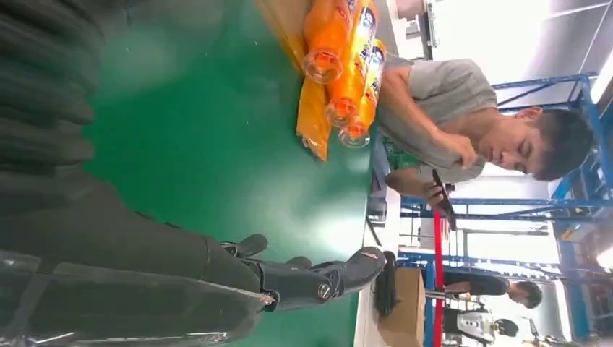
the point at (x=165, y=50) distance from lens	27cm.
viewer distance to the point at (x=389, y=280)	89cm.
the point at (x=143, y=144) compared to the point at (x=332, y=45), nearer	The point at (x=143, y=144).
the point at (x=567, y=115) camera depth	71cm.
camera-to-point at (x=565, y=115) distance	71cm.
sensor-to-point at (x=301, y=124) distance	49cm.
